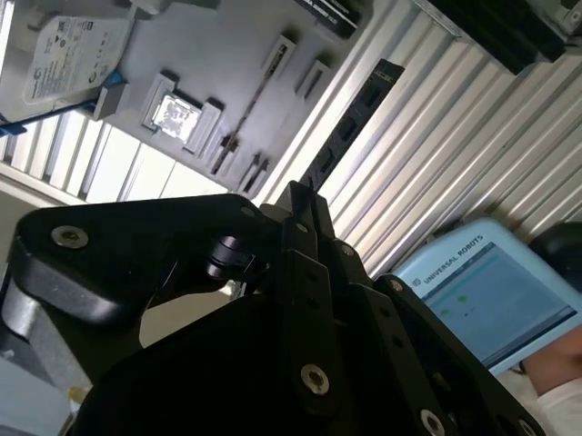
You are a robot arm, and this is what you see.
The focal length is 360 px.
[request] Before I go further, how long is the ram (centimetres)?
[reply] 5.8 cm
[request] Quick one: depth of the table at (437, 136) (centimetres)?
[reply] 35.8 cm
[request] Give the 3D distance separating the table and the grey holder plate at (226, 54). Report lengths in centimetres.
[reply] 21.8 cm
